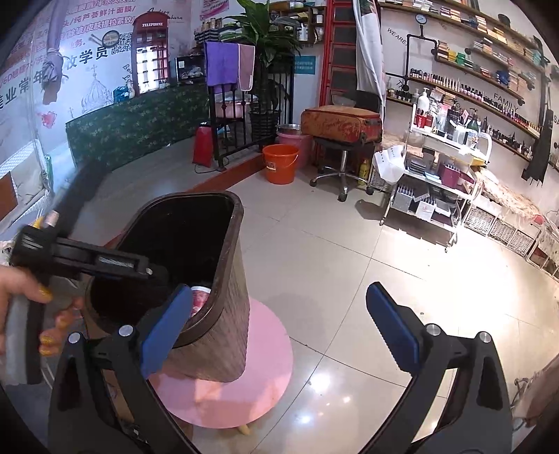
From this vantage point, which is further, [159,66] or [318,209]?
[159,66]

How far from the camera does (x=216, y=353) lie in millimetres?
250

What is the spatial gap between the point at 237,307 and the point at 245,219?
0.988 meters

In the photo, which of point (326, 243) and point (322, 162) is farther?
point (322, 162)

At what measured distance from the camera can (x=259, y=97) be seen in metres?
1.630

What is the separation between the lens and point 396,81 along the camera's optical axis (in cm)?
130.0

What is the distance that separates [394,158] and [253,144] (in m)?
1.181

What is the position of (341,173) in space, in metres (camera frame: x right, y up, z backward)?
(0.467, 0.408, -1.581)

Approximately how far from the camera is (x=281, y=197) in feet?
4.953

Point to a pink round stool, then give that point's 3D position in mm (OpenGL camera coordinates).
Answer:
(259, 377), at (-47, -321, -373)

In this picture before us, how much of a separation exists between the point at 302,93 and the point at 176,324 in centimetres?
226.5

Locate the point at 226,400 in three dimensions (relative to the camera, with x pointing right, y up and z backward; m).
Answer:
(-0.112, -0.360, -0.327)

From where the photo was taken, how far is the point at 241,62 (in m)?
1.203

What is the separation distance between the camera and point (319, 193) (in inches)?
61.59

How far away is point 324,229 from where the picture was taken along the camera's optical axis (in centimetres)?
123.4

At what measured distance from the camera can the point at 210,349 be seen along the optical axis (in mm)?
235

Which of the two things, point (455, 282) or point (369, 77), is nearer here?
point (455, 282)

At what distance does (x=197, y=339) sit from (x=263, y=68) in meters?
1.945
